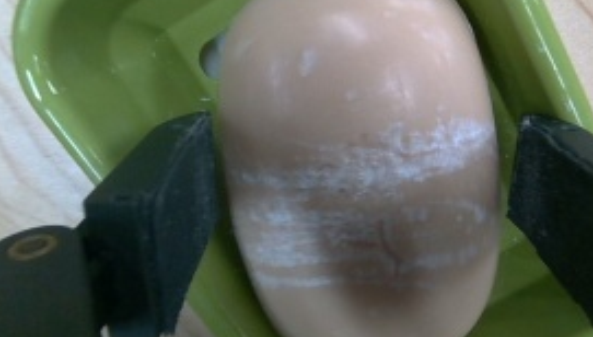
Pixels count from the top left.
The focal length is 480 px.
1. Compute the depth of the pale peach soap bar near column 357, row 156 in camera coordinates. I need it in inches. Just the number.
3.1
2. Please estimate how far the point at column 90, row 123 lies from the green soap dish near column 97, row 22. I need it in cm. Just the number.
2.1
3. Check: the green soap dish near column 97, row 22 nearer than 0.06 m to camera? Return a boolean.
False
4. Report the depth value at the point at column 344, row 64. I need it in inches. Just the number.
3.0
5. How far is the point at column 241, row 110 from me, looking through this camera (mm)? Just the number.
84
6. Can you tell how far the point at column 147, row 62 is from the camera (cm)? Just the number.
11.3
